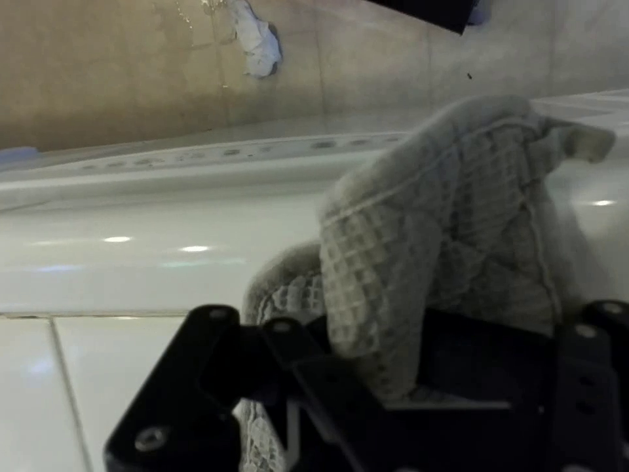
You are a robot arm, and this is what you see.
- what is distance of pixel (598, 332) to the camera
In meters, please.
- 0.120 m.
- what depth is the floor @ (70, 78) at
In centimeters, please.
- 124.4 cm.
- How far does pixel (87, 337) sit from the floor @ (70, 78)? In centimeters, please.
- 126.3 cm.
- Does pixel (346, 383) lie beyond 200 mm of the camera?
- No.
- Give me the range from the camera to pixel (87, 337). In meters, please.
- 0.201 m.
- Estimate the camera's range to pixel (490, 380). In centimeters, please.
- 11.4 cm.
